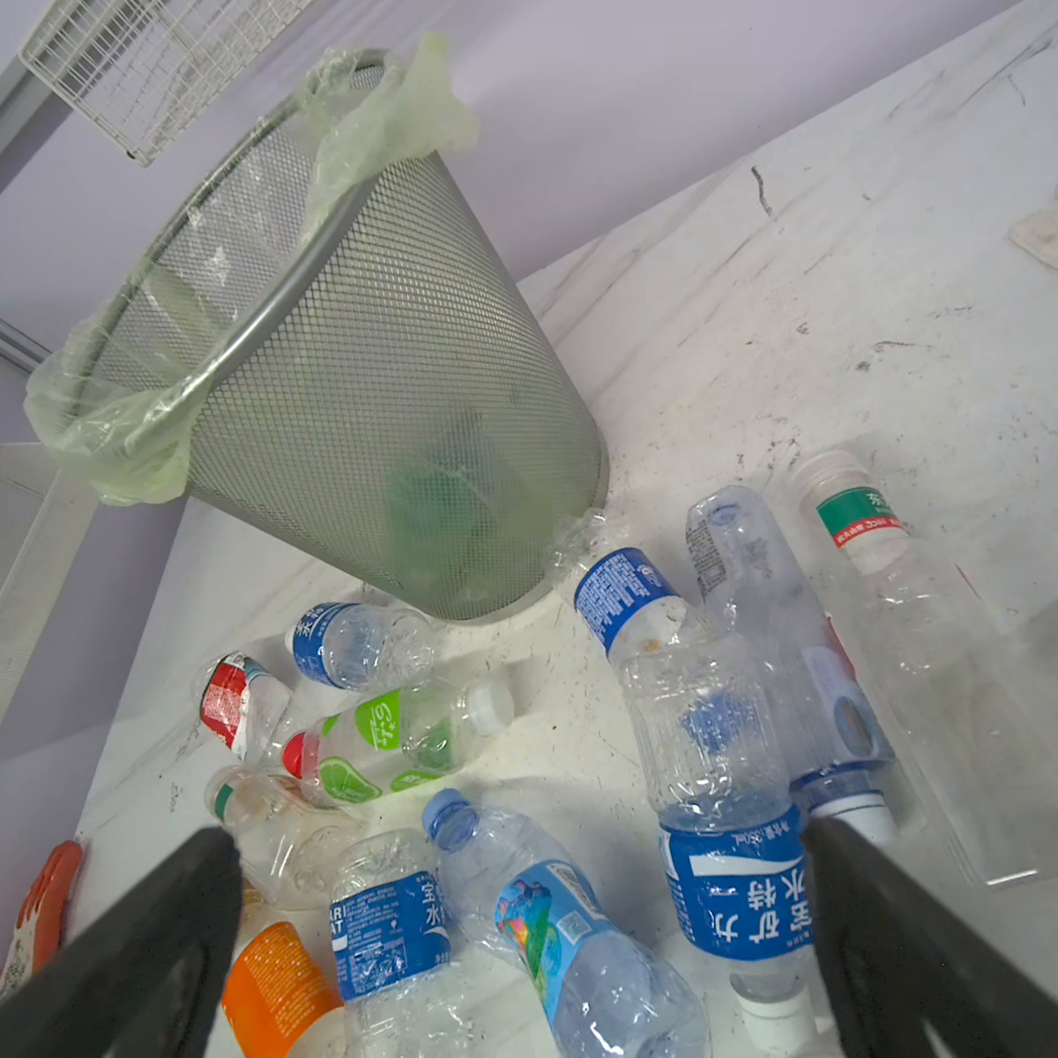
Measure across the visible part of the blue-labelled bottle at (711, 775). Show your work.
Actual size ≈ 5.9 cm
Opposite edges: (649, 798), (777, 752)
Apparent size = √((777 - 649)² + (798 - 752)²) = 136 px
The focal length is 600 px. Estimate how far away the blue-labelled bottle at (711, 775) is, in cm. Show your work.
Depth = focal length · actual size / apparent size = 600 · 5.9 / 136 = 26.0 cm
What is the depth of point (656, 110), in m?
0.548
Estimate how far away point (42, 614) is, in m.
0.611
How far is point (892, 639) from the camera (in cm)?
31.7
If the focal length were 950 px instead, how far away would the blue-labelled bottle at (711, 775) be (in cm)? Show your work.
Depth = focal length · actual size / apparent size = 950 · 5.9 / 136 = 41.2 cm
